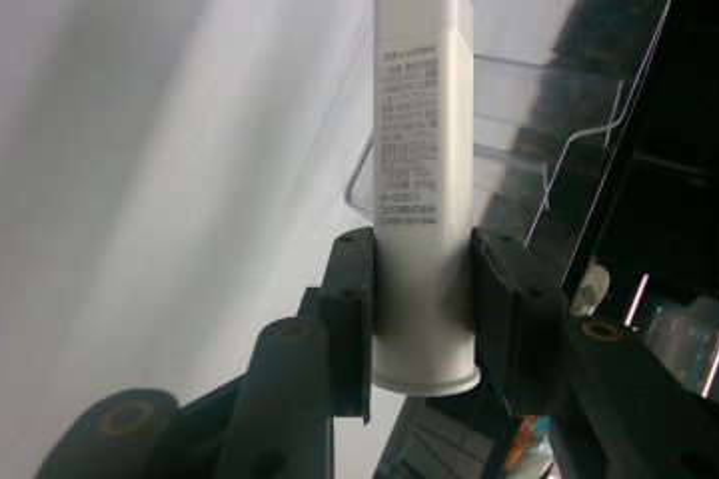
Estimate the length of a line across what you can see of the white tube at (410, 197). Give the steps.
Actual size ≈ 1.8 cm
Endpoints: (374, 197), (470, 197)
Size in the image = 470 - 374 = 96 px
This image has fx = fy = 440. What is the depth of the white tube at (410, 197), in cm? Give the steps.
Depth = focal length * actual size / size in the image = 440 * 1.8 / 96 = 8.2 cm
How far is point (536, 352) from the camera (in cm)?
6.6
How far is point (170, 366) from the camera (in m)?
0.148
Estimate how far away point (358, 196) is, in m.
0.209
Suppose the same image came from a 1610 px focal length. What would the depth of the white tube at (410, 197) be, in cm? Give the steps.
Depth = focal length * actual size / size in the image = 1610 * 1.8 / 96 = 30.2 cm
